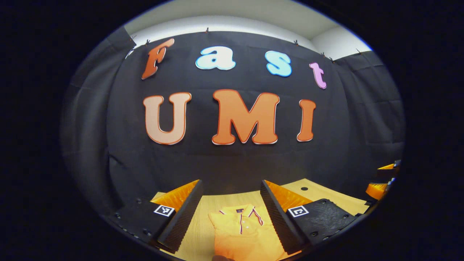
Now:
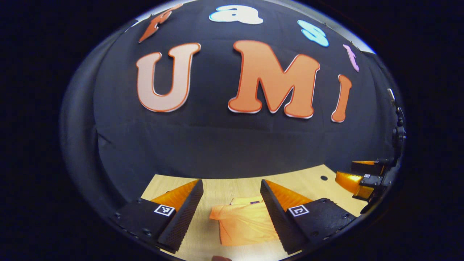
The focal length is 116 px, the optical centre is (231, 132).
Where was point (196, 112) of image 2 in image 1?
[191, 144]
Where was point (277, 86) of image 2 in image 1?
[245, 123]
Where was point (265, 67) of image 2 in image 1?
[235, 110]
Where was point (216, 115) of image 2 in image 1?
[204, 146]
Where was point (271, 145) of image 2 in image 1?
[247, 166]
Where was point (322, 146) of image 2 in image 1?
[296, 163]
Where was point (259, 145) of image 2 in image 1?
[238, 166]
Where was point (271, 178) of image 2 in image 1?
[254, 194]
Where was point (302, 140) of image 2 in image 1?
[273, 160]
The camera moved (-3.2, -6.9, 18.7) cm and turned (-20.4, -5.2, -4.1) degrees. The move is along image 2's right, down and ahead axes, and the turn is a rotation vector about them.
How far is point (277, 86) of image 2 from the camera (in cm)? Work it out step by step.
Match in image 1: (245, 123)
Lens distortion: too large to triangulate
Depth ≈ 37.0 cm
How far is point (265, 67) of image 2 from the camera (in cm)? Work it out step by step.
Match in image 1: (235, 110)
Lens distortion: too large to triangulate
Depth ≈ 34.0 cm
